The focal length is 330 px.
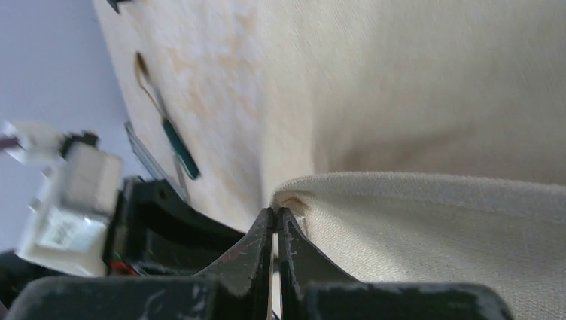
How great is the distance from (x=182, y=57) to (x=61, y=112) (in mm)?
463

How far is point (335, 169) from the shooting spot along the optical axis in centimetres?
18.0

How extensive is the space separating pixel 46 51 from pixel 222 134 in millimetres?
478

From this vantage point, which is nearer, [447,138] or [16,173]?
[447,138]

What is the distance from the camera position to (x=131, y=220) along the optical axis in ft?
0.661

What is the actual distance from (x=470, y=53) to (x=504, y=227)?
0.057 m

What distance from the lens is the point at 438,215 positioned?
0.376ft

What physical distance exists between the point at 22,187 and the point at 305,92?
0.715 m

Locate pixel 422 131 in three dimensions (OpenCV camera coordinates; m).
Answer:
(0.055, -0.011, 0.127)

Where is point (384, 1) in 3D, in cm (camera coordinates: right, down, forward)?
(3.7, -5.9, 12.1)

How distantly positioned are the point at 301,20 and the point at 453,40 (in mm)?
77

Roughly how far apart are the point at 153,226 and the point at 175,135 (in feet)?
0.668

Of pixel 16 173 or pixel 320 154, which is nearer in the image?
pixel 320 154

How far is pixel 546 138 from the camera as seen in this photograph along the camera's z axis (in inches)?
3.69

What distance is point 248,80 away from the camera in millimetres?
221

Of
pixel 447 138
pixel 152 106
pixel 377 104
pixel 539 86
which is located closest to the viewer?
pixel 539 86

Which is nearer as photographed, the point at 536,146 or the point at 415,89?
the point at 536,146

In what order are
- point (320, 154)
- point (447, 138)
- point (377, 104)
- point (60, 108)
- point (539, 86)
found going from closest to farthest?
point (539, 86) < point (447, 138) < point (377, 104) < point (320, 154) < point (60, 108)

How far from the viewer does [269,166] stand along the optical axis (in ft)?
0.794

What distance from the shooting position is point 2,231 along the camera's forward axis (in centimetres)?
65.8

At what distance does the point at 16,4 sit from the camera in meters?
0.517

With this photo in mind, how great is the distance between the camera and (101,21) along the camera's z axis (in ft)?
1.775

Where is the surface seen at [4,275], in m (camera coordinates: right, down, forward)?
(-0.164, 0.068, 0.188)
